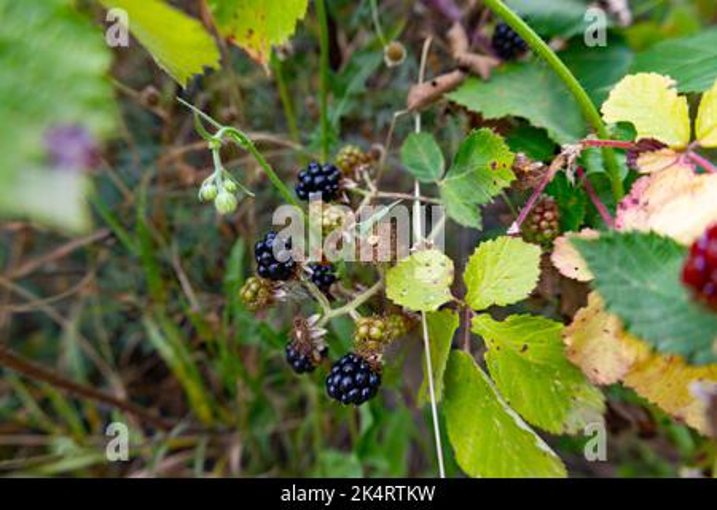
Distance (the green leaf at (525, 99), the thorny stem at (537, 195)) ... 0.06 metres.
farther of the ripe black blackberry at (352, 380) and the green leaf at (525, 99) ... The green leaf.
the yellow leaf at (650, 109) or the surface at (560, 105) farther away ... The surface at (560, 105).
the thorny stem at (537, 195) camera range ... 0.33 metres.
